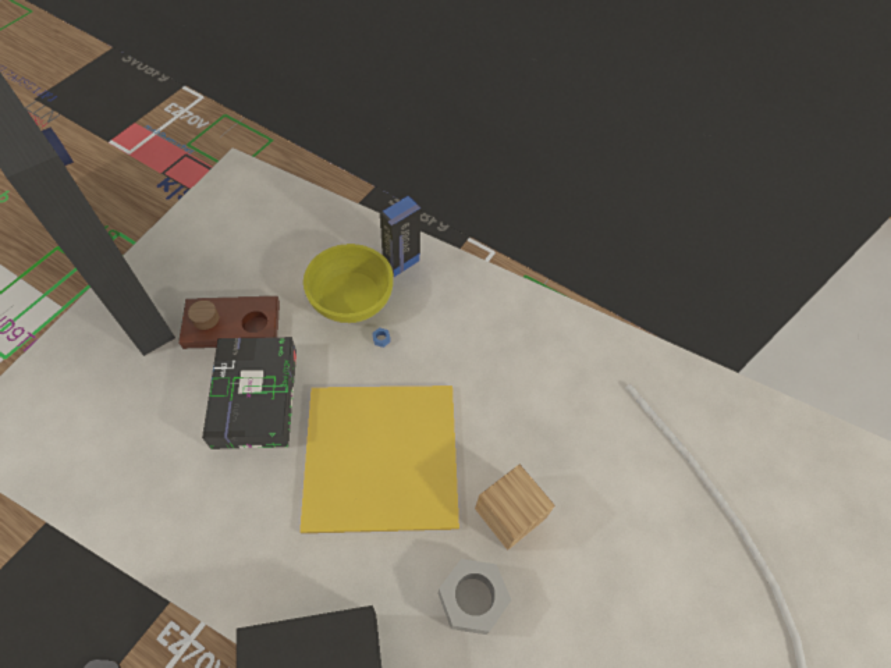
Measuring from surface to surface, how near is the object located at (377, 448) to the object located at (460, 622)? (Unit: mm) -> ~23 millimeters
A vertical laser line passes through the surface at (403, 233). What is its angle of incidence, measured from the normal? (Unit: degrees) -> ~90°
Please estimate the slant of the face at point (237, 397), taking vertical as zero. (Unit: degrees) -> ~90°
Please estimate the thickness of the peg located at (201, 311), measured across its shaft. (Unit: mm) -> ~20 millimeters
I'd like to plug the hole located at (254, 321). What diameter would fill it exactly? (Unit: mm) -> ~20 millimeters
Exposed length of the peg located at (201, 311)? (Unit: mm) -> ~10 millimeters
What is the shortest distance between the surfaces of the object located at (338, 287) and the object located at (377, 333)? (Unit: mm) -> ~10 millimeters
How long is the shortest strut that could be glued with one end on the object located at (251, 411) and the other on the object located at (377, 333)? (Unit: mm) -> ~59 millimeters
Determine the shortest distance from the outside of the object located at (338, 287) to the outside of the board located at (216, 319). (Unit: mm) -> ~24 millimeters
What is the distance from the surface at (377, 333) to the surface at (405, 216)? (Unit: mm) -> ~92 millimeters
